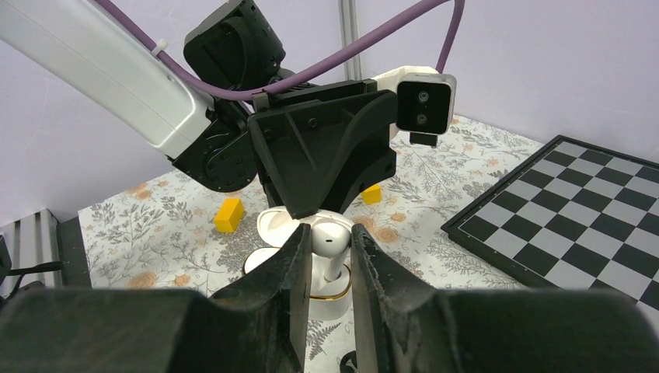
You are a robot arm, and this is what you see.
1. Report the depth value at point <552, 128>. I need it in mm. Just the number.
573
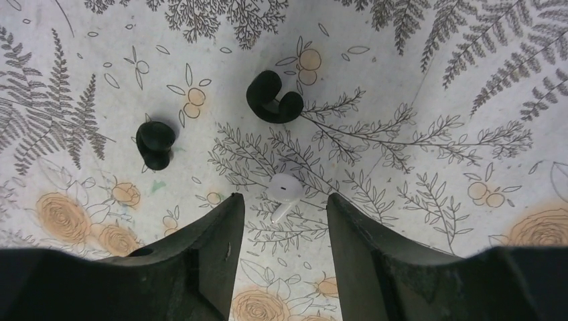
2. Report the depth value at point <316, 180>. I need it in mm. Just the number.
156
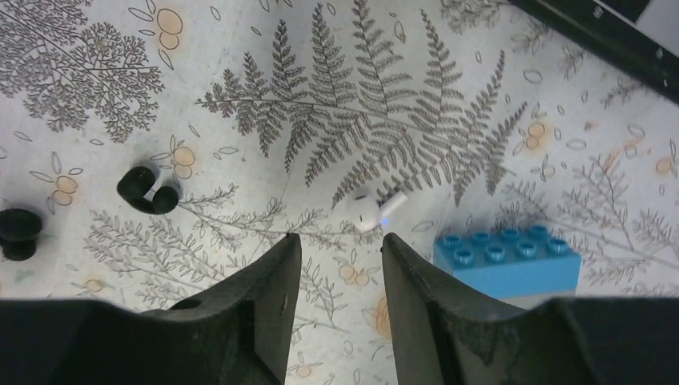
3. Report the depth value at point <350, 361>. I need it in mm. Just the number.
220
